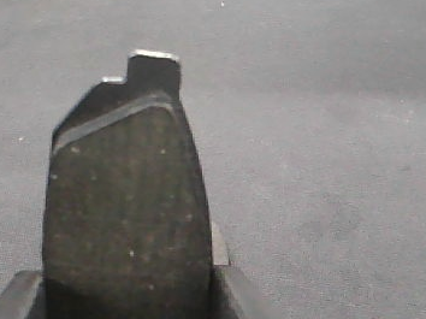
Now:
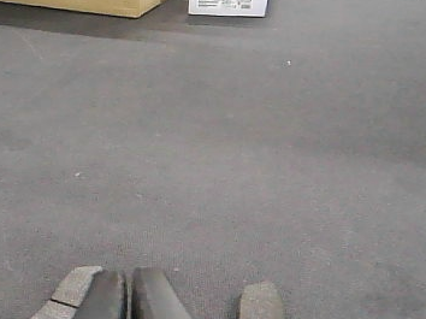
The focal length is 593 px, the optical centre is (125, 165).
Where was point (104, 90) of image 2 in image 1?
[40, 51]
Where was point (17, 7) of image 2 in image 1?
out of view
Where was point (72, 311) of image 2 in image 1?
hidden
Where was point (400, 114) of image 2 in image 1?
[330, 46]
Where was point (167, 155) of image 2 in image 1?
hidden
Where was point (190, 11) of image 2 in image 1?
out of view
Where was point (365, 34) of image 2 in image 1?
out of view
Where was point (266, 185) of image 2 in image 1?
[205, 130]
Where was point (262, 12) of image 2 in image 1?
out of view
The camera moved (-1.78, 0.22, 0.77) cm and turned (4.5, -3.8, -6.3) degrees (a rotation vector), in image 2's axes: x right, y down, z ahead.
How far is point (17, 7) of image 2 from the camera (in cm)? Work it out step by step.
Match in image 1: out of view, so can't triangulate
Depth ≈ 117.8 cm
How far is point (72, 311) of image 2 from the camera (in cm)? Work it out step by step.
Match in image 1: hidden, so can't triangulate
Depth ≈ 43.5 cm
